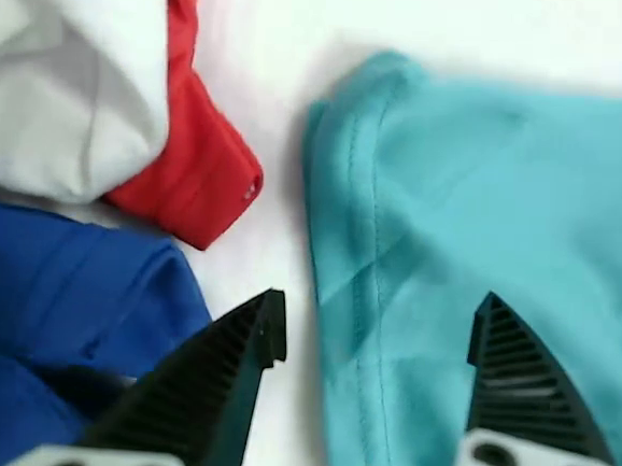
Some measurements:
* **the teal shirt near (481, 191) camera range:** 0.149 metres
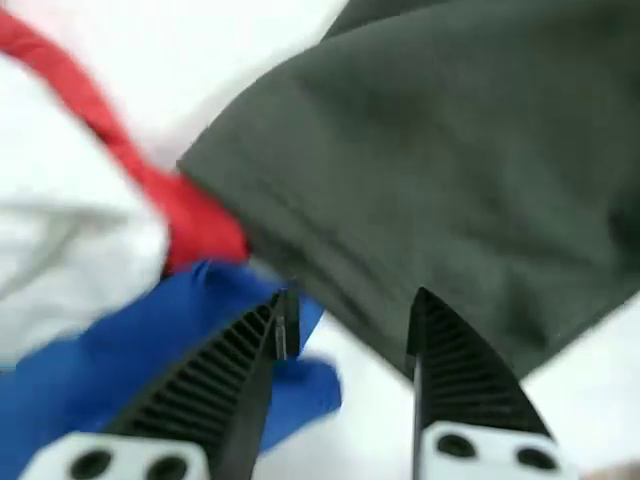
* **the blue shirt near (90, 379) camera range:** 0.157 metres
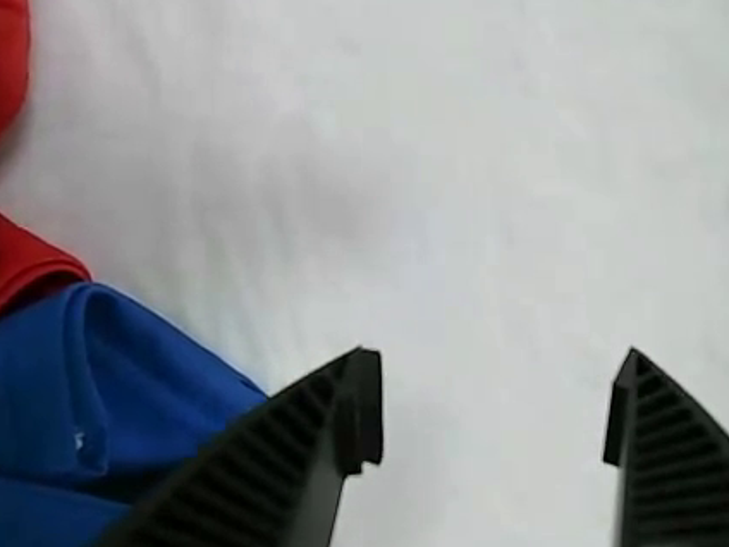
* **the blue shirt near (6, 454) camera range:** 0.167 metres
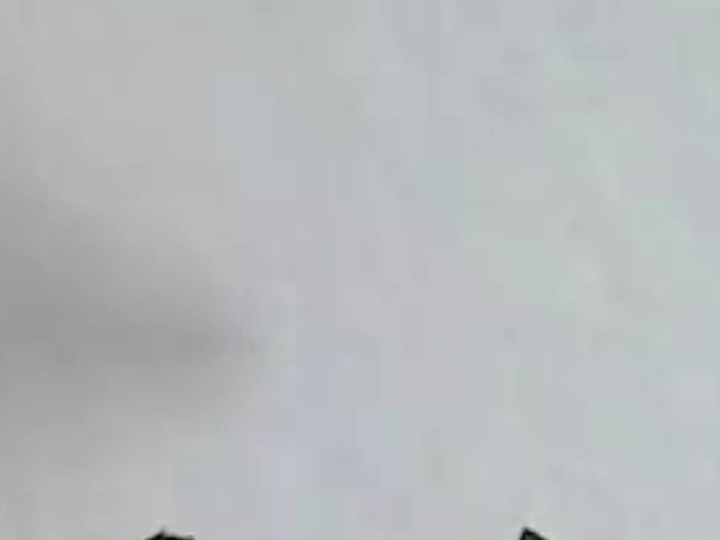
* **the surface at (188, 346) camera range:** 0.165 metres
